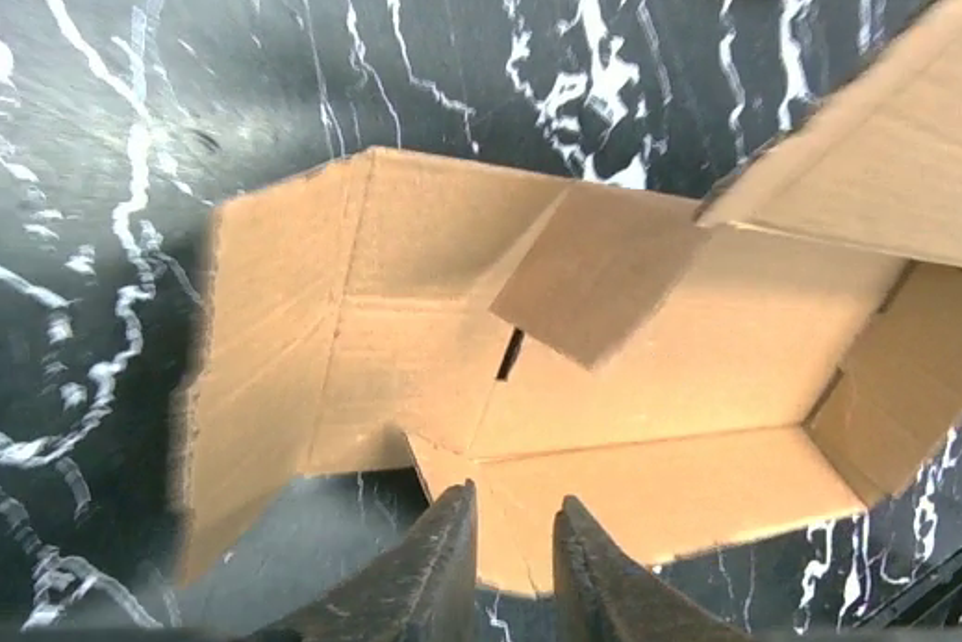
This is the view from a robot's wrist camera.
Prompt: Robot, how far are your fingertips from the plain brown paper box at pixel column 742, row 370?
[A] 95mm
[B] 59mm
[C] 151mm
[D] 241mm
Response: C

